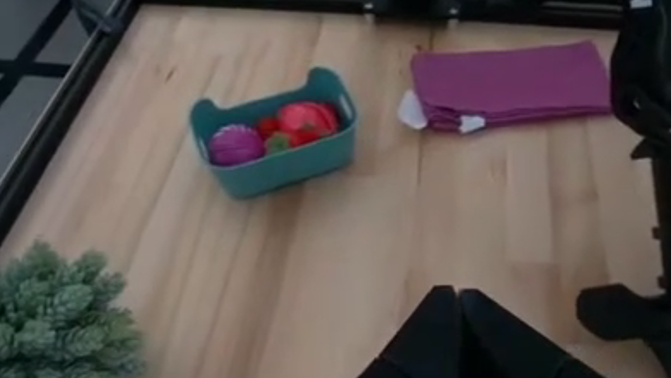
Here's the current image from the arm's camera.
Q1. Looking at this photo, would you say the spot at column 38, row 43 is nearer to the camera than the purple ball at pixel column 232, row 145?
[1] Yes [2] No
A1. 2

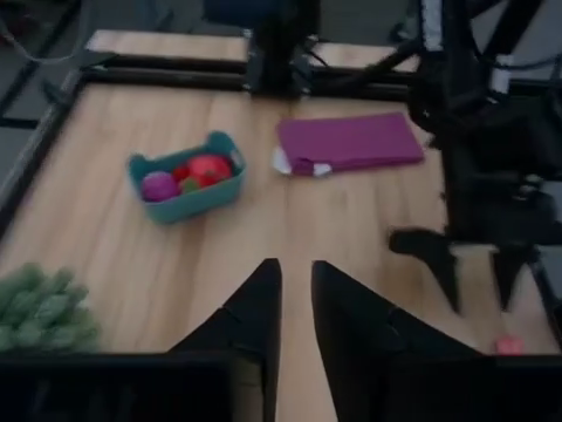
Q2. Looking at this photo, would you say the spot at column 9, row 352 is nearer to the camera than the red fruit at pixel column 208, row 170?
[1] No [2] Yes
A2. 2

